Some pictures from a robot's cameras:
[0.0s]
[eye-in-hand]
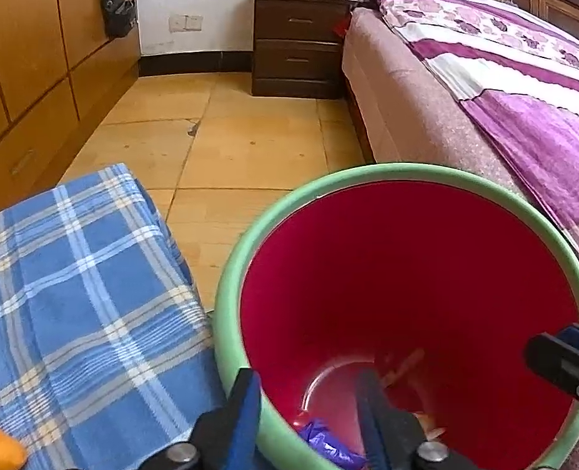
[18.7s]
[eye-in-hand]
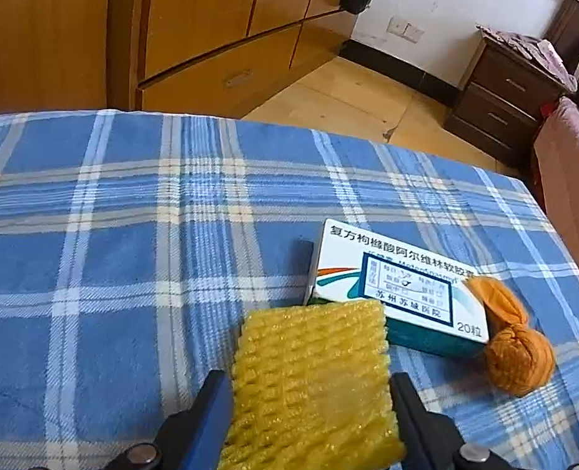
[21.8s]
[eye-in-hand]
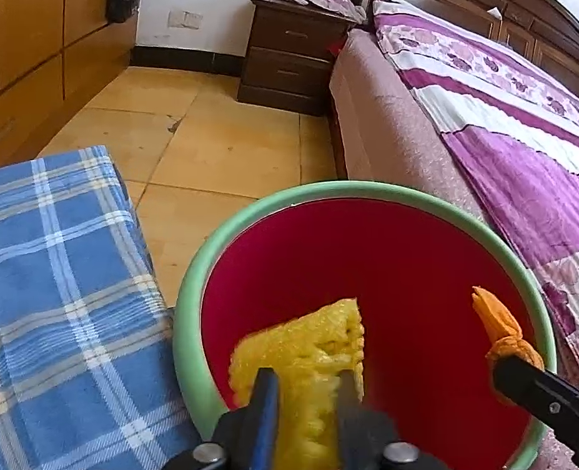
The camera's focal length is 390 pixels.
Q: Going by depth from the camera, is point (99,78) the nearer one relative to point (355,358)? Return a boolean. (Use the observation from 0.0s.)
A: false
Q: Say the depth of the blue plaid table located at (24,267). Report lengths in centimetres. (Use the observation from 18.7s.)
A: 15
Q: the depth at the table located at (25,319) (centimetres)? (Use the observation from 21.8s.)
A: 18
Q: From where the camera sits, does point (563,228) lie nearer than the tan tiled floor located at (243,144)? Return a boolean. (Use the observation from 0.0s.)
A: true
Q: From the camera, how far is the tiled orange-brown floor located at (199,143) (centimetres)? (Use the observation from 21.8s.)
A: 141
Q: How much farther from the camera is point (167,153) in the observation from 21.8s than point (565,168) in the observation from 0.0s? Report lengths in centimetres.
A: 85
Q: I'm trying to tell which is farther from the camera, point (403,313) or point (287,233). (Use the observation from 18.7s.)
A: point (287,233)
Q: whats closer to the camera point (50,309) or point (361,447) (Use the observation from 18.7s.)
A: point (361,447)
